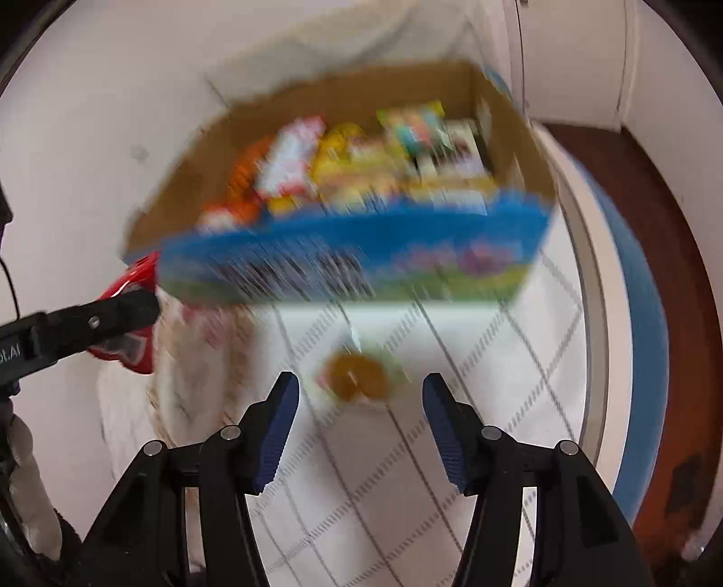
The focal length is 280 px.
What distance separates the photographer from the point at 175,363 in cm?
28.6

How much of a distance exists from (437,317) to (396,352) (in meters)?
0.040

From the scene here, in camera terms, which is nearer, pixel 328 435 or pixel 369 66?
pixel 328 435

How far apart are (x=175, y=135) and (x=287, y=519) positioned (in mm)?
1542

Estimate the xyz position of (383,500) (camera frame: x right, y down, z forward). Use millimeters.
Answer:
(18, 140, 164)

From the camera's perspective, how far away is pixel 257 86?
1137 millimetres

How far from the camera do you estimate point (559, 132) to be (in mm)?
1127

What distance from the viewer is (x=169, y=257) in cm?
17.7

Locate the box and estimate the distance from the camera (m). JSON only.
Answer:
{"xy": [361, 253], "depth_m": 0.158}

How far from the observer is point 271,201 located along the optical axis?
0.837 ft

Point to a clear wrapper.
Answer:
(356,376)

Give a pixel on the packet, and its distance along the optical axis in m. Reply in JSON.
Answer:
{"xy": [135, 280], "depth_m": 0.099}

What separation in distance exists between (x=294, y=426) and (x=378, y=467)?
0.241 feet

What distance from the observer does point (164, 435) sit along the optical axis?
0.912 ft

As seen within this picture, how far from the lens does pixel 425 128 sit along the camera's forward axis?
9.28 inches

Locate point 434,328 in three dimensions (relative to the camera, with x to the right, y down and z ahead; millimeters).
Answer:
(55, 16, 196)

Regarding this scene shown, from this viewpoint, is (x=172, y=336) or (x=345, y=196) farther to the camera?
(x=172, y=336)

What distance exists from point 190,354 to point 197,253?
16.5 cm

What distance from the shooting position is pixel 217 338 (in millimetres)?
267

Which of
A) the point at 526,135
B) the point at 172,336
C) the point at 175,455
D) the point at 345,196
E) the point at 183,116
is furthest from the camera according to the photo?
the point at 183,116
